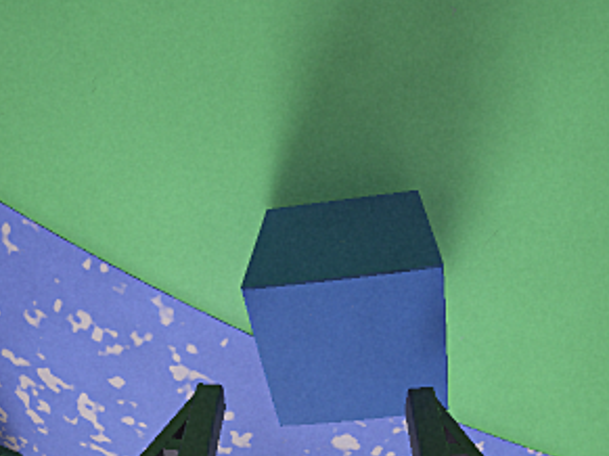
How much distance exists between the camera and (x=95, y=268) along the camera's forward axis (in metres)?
0.164

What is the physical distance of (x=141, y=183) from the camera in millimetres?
151

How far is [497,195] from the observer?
0.145 m

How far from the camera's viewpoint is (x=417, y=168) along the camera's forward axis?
14.3 cm

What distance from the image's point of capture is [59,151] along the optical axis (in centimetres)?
14.8

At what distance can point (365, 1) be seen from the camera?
125mm

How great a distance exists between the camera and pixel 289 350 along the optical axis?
0.119 m

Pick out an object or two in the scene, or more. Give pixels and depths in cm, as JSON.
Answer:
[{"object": "block", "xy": [348, 308], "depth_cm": 11.3}]

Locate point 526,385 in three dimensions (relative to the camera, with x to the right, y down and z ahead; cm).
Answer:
(8.1, 5.8, 17.5)

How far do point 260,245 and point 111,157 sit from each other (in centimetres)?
5.6

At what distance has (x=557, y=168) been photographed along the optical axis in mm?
140

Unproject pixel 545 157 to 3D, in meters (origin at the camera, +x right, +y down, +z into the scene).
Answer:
(0.069, -0.020, 0.139)
